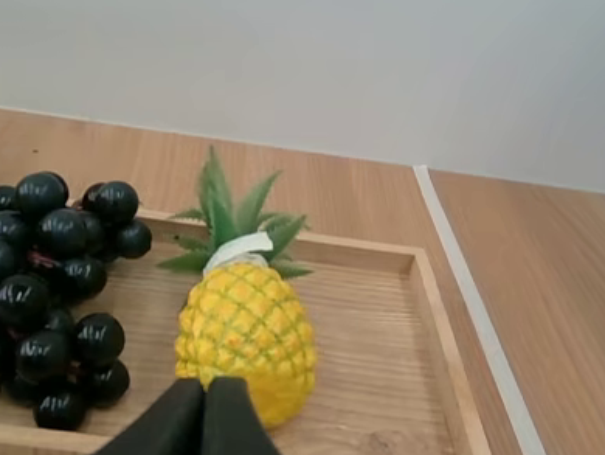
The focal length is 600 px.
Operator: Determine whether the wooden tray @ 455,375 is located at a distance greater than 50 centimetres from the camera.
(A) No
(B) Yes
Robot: A
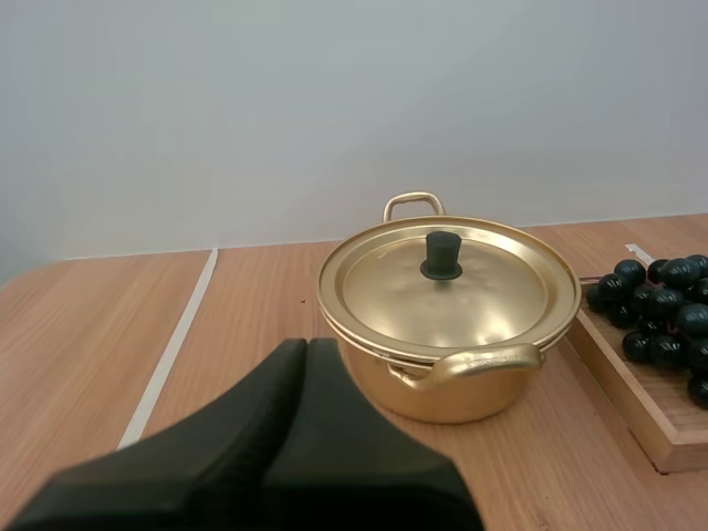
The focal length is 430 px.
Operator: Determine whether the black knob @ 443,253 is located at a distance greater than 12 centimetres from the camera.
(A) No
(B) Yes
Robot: B
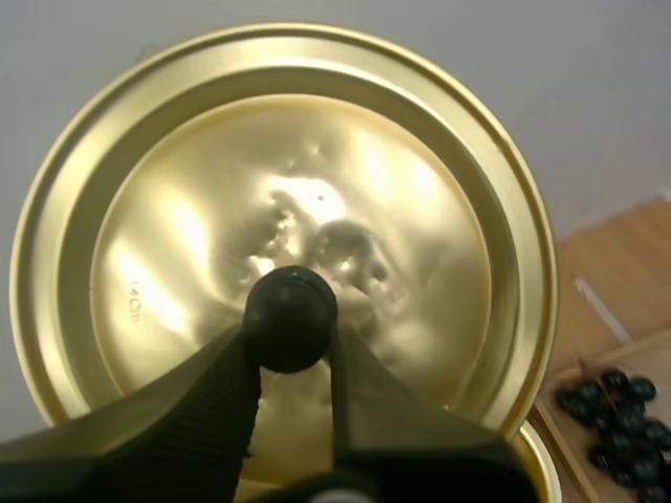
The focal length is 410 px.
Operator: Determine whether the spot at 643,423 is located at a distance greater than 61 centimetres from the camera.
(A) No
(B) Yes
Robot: A
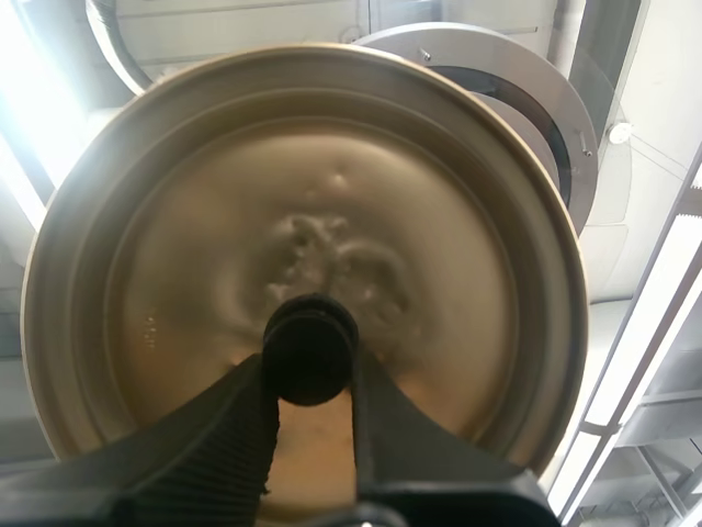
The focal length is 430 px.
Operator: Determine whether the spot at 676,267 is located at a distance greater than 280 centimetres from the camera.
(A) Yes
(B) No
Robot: B
